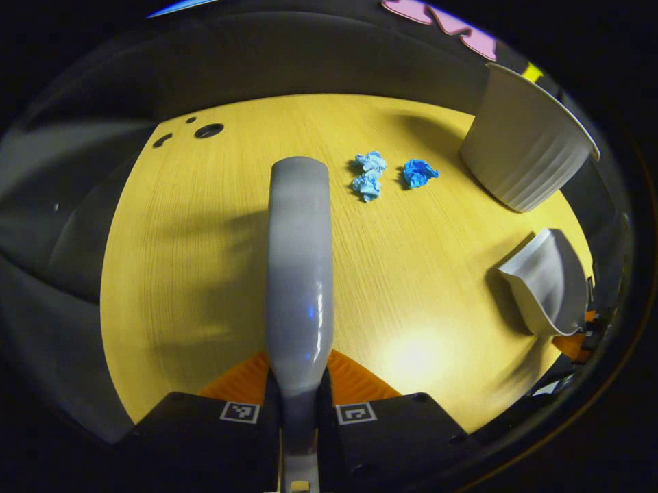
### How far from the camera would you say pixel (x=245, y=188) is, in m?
0.23

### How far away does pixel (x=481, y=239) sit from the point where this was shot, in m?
0.25

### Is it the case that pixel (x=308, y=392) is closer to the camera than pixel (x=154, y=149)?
yes

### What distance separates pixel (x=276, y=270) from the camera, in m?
0.10

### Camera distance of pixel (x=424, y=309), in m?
0.20

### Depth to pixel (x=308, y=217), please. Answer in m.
0.11

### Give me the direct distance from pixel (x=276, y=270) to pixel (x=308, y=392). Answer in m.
0.07

